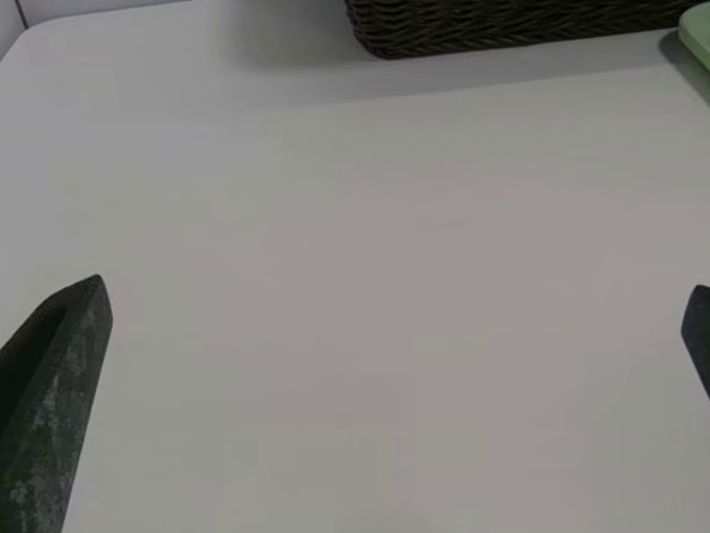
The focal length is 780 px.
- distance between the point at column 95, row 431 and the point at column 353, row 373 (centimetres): 8.9
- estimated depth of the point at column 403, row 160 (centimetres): 37.5
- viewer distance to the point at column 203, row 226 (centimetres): 34.7
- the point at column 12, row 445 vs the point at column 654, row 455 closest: point at column 12, row 445
